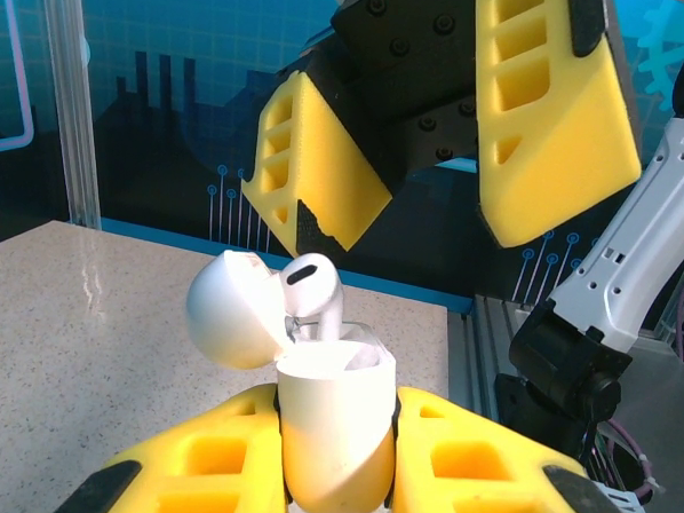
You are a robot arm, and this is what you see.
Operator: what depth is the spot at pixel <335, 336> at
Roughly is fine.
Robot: 10 cm
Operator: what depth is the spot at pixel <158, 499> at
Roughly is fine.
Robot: 5 cm
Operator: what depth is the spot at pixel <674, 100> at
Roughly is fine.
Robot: 37 cm
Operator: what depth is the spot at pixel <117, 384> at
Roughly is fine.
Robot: 45 cm
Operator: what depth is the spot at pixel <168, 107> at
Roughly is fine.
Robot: 73 cm
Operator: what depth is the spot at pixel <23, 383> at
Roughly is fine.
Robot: 44 cm
